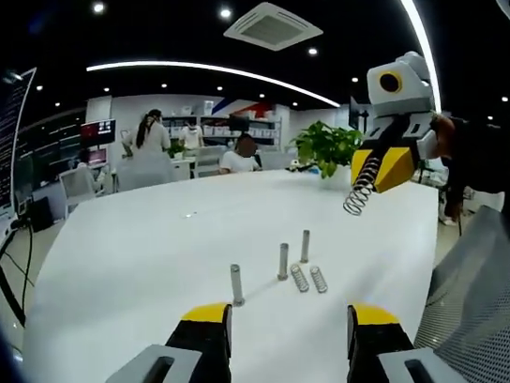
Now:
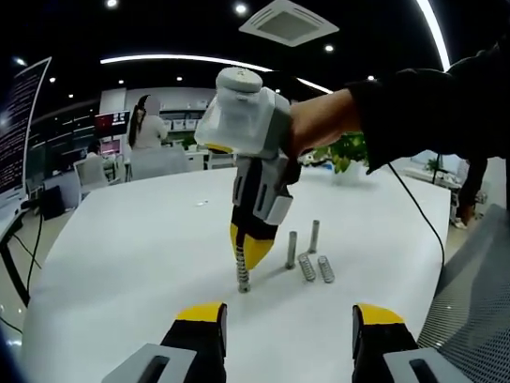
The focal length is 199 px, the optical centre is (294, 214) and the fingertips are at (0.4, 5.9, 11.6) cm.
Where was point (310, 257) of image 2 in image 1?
[302, 267]
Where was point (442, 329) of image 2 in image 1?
[435, 333]
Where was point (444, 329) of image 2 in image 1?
[438, 334]
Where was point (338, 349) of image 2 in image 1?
[335, 358]
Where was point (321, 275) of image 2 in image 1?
[314, 286]
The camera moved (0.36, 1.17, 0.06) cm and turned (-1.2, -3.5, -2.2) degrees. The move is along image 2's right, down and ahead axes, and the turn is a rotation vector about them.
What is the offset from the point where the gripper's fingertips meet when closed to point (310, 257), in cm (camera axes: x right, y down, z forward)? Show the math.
In image 1: (302, 267)
Lens distortion: small
Corrected for the turn = (302, 267) rotated by (1.2, 3.5, 2.2) degrees = (312, 263)
Parallax in y = 263 − 257 = 6 px, too small to triangulate
Depth by eye ≈ 33.1 cm
Right of the camera ≈ 2.7 cm
Down from the camera ≈ 7.4 cm
From the fingertips = (right, down, depth) − fingertips = (2.7, 7.4, 33.1) − (0.4, 5.9, 11.6) = (2.3, 1.5, 21.5) cm
If I closed now, would that point be between the fingertips? no
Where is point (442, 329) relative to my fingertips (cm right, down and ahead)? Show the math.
In image 1: (435, 333)
Lens distortion: too large to triangulate
Depth by eye ≈ 16.5 cm
Right of the camera ≈ 18.5 cm
Down from the camera ≈ 14.4 cm
From the fingertips = (right, down, depth) − fingertips = (18.5, 14.4, 16.5) − (0.4, 5.9, 11.6) = (18.1, 8.5, 4.9) cm
If I closed now, would that point be between the fingertips? no
